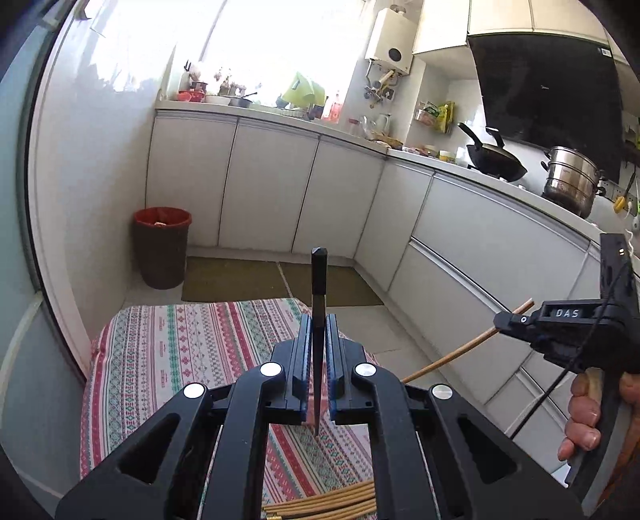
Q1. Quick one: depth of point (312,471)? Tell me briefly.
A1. Point (312,471) lies at roughly 27.0 cm from the camera.

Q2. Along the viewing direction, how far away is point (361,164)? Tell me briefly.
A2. Relative to the camera, point (361,164) sits at a depth of 122.1 cm.

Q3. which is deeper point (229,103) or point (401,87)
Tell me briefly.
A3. Comparing point (401,87) and point (229,103), the more distant object is point (401,87).

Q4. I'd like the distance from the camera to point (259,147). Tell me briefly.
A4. The camera is separated from point (259,147) by 101.4 cm.

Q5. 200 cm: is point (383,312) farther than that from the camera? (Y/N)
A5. N.

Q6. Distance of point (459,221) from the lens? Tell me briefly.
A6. Relative to the camera, point (459,221) sits at a depth of 82.1 cm.

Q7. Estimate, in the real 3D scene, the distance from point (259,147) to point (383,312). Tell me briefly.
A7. From point (259,147) to point (383,312) it is 99.6 cm.

